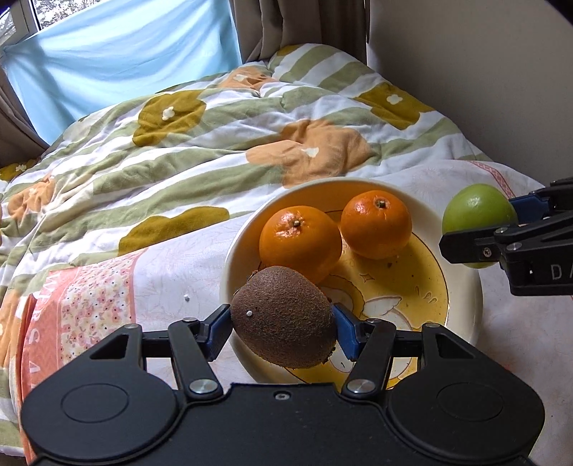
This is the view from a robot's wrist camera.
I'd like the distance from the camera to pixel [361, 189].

Roughly 23.3 cm.

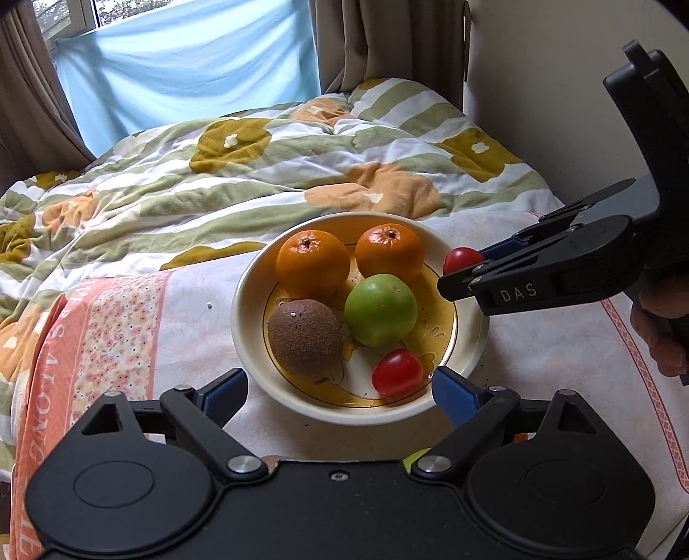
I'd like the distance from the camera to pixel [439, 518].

Roughly 4.6 cm.

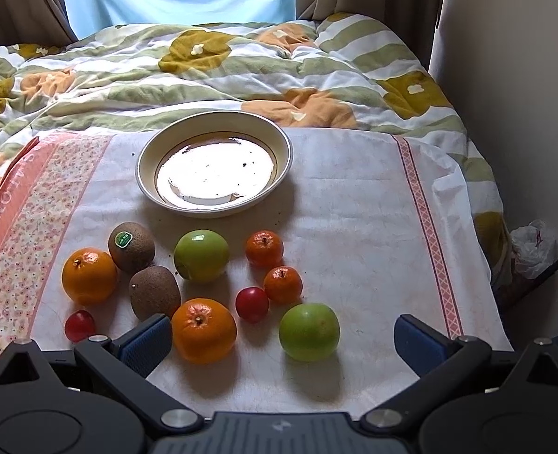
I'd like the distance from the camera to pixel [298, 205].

Roughly 41.9 cm.

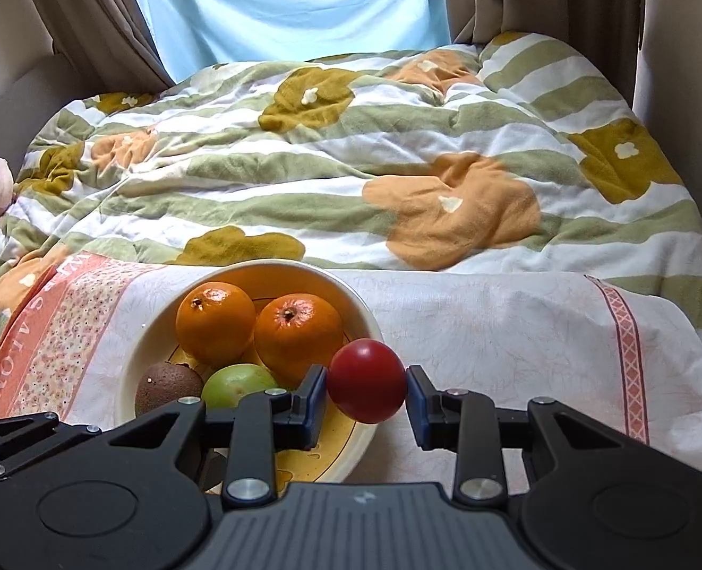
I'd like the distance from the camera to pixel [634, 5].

Roughly 69.0 cm.

